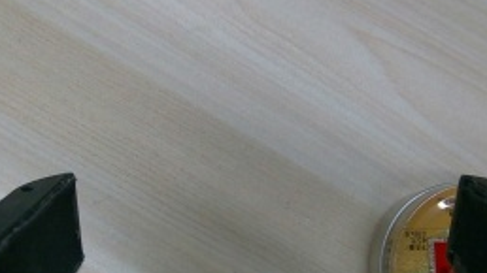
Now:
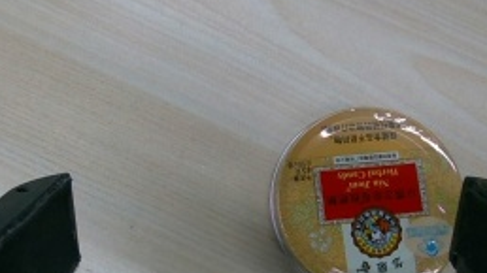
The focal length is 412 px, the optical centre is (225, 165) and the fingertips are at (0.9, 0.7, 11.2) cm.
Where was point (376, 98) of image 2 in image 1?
[475, 167]
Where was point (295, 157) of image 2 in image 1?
[411, 226]
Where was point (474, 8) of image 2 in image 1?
out of view
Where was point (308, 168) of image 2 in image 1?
[423, 238]
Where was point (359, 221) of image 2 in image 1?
out of view
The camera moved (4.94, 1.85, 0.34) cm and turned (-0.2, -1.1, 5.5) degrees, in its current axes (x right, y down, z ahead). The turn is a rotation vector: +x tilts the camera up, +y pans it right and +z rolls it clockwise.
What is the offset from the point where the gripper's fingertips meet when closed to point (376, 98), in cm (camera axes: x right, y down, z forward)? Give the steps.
Same point in image 1: (475, 167)
Lens distortion: small
Without the rotation = (475, 167) rotated by (0.2, 1.1, -5.5) degrees = (485, 141)
Disparity in x = 485 − 376 = 109 px
Pixels from centre = 485 − 225 = 260 px
Depth = (focal length × move right − pixels from centre × move ahead) ÷ disparity = (412 × 4.94 − 260 × 0.34) ÷ 109 = (2035.28 − 88.4) ÷ 109 = 1946.88 ÷ 109 = 17.9 cm
Right of the camera = (x − centre x) × depth ÷ focal length = (376 − 225) × 17.9 ÷ 412 = 6.6 cm
Down from the camera = (y − centre y) × depth ÷ focal length = (98 − 165) × 17.9 ÷ 412 = -2.9 cm
From the fingertips = (right, down, depth) − fingertips = (6.6, -2.9, 17.9) − (0.9, 0.7, 11.2) = (5.7, -3.6, 6.7) cm
Between the fingers? no
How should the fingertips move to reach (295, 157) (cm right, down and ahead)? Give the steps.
Same point in image 1: (411, 226)
Lens distortion: small
Without the rotation = (411, 226) rotated by (0.2, 1.1, -5.5) degrees = (425, 206)
Disparity in x = 425 − 295 = 130 px
Pixels from centre = 425 − 225 = 200 px
Depth = (focal length × move right − pixels from centre × move ahead) ÷ disparity = (412 × 4.94 − 200 × 0.34) ÷ 130 = (2035.28 − 68) ÷ 130 = 1967.28 ÷ 130 = 15.1 cm
Right of the camera = (x − centre x) × depth ÷ focal length = (295 − 225) × 15.1 ÷ 412 = 2.6 cm
Down from the camera = (y − centre y) × depth ÷ focal length = (157 − 165) × 15.1 ÷ 412 = -0.3 cm
From the fingertips = (right, down, depth) − fingertips = (2.6, -0.3, 15.1) − (0.9, 0.7, 11.2) = (1.7, -1.0, 3.9) cm
Between the fingers? no
